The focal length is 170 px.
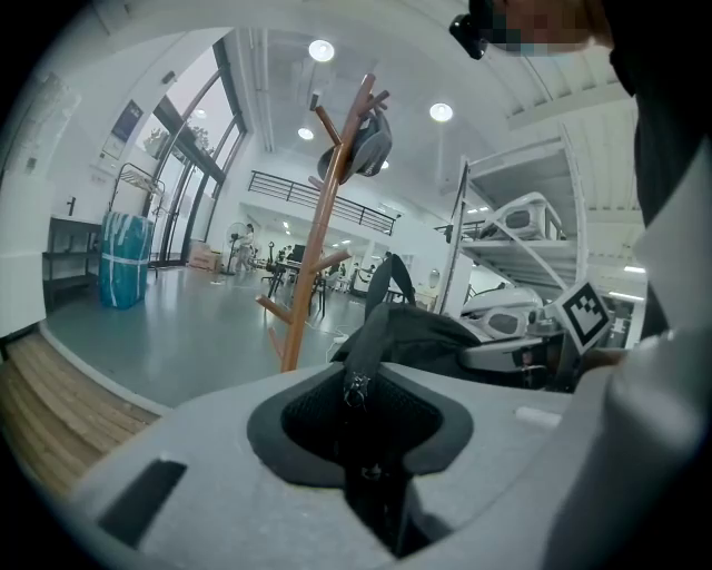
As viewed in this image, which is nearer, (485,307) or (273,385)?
(273,385)

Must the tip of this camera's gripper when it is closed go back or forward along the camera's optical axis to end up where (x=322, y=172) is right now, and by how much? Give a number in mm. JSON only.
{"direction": "forward", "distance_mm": 234}

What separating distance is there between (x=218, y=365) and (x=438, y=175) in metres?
6.72

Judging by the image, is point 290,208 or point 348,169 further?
point 290,208

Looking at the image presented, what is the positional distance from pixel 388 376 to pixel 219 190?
19.342 feet

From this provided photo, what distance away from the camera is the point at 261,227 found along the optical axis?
209.69 inches

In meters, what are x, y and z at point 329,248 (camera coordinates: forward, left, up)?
(6.151, 0.991, 1.265)

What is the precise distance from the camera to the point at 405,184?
5.64 metres

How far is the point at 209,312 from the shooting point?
163.1 cm

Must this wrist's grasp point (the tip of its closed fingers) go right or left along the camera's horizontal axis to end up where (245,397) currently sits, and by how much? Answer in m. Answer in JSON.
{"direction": "left", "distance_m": 0.061}

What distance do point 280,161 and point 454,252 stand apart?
22.045 ft

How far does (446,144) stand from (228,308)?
609.1 cm

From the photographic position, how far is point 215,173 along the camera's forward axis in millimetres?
3137

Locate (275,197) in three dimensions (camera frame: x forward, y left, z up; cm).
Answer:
(512.8, 280.0, 294.4)

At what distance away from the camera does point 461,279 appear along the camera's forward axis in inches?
152.57

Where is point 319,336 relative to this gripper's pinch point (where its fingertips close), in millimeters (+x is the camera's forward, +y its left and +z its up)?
(1858, 453, -605)

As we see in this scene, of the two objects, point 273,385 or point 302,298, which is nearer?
point 273,385

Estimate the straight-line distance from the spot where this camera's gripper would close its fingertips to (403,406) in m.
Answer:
0.04

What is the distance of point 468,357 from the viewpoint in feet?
0.53

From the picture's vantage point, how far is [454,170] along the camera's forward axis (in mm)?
4264

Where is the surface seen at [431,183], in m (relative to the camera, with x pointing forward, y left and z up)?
(5.261, -2.686, 3.592)

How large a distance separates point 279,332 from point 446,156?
19.330 ft

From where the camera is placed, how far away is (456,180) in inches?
181.96

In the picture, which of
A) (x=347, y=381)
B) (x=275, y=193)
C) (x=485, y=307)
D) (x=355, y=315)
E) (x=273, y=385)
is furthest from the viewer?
(x=275, y=193)

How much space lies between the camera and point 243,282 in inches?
135.38

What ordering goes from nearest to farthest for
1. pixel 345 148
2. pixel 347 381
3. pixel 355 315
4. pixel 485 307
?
pixel 347 381 < pixel 345 148 < pixel 485 307 < pixel 355 315

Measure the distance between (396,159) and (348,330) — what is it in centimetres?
543.2
